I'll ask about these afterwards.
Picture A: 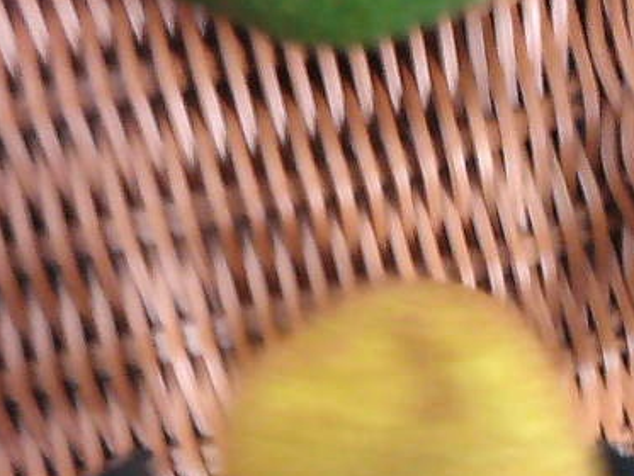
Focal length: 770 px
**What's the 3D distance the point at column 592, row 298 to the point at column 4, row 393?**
approx 0.108 meters

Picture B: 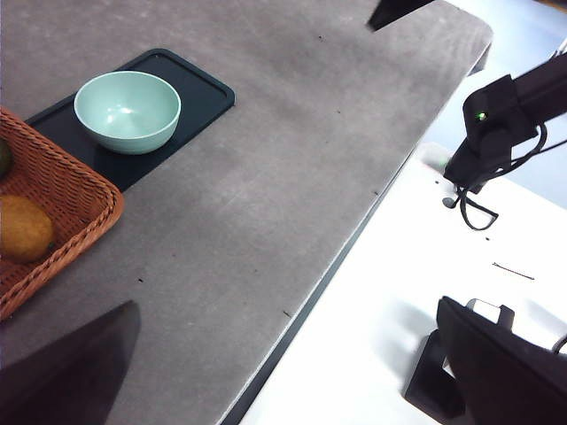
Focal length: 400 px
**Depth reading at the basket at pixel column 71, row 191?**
0.431 meters or so.

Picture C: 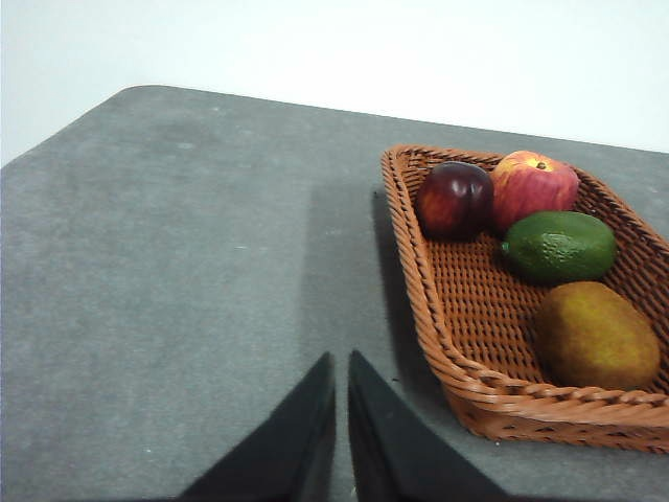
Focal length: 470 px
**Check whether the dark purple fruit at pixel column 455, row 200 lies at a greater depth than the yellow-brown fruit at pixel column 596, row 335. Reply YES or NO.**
YES

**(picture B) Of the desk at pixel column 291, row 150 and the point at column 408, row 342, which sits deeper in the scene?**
The desk at pixel column 291, row 150 is further.

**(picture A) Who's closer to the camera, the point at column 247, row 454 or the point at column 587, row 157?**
The point at column 247, row 454 is nearer.

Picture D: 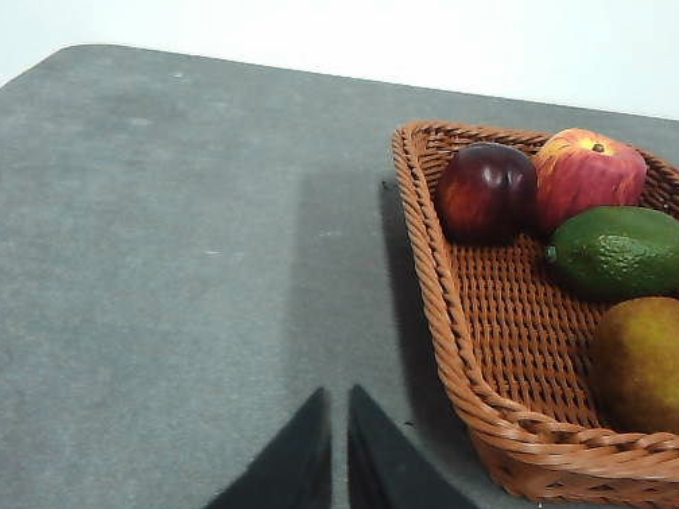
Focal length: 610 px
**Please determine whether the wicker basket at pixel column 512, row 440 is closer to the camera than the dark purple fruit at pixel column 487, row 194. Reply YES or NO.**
YES

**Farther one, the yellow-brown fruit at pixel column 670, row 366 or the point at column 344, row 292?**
My answer is the point at column 344, row 292.

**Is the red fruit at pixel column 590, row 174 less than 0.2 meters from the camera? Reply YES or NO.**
NO

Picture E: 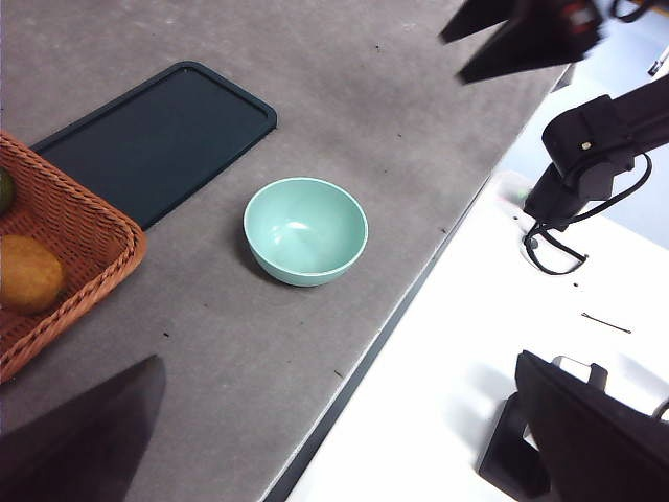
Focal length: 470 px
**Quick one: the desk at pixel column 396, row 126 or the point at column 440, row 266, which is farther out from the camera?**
Probably the desk at pixel column 396, row 126.

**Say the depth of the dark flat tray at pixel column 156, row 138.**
Roughly 0.553 meters.

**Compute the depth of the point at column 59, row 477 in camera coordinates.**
The depth is 0.083 meters.

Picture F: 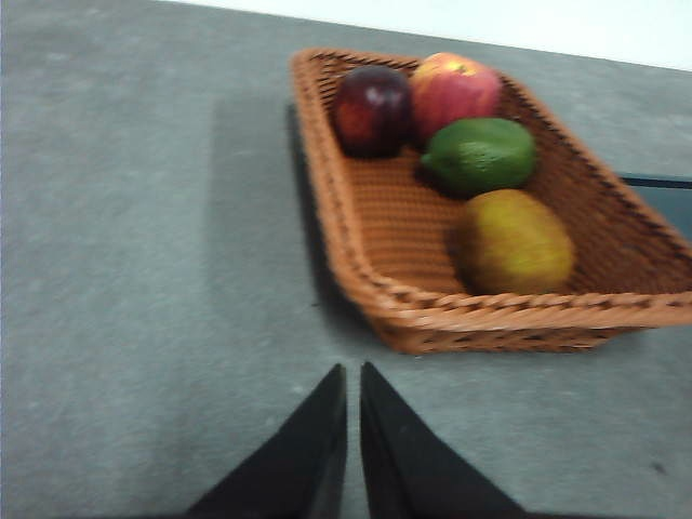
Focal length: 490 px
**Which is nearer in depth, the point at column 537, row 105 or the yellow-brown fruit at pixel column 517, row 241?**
The yellow-brown fruit at pixel column 517, row 241 is nearer.

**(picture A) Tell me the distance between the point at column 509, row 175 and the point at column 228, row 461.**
Close to 0.071 meters.

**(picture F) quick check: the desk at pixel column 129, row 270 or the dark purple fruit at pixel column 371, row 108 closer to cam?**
The desk.

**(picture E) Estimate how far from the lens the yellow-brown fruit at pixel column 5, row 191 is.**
0.432 meters.

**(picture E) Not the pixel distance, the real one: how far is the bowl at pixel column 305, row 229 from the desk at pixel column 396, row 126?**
0.227 meters

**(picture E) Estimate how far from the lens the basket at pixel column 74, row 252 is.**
The camera is 0.446 meters from the basket at pixel column 74, row 252.

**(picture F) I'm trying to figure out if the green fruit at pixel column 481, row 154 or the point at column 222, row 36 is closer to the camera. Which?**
I'd say the green fruit at pixel column 481, row 154.

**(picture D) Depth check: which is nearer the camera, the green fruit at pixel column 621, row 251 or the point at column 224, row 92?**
The nearer one is the green fruit at pixel column 621, row 251.

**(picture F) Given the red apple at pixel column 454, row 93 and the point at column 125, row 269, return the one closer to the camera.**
That would be the point at column 125, row 269.

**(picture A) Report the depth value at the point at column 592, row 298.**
0.141 meters, roughly.

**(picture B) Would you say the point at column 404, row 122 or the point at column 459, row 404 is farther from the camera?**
Looks like the point at column 404, row 122.

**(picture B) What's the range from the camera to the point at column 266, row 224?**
It's about 0.491 meters away.

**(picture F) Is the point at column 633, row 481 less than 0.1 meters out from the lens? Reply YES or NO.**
NO

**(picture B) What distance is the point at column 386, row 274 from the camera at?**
Roughly 0.479 meters.

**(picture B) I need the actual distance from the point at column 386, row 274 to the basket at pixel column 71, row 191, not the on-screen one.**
Just about 0.364 meters.

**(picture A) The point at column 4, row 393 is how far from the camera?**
Approximately 0.140 meters.

